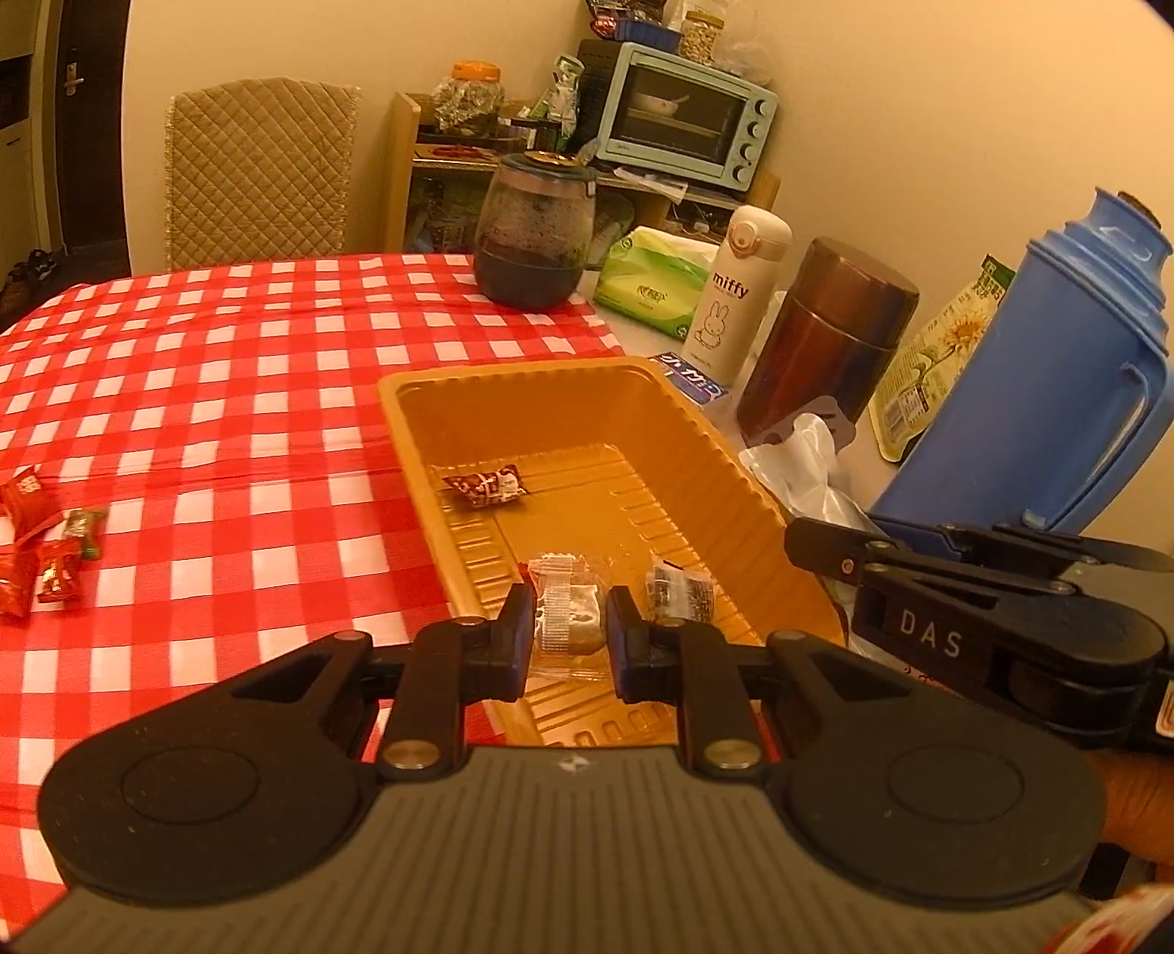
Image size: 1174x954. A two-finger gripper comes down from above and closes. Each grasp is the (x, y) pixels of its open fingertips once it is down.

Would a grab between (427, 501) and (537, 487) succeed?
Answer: No

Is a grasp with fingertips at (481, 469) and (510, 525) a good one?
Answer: Yes

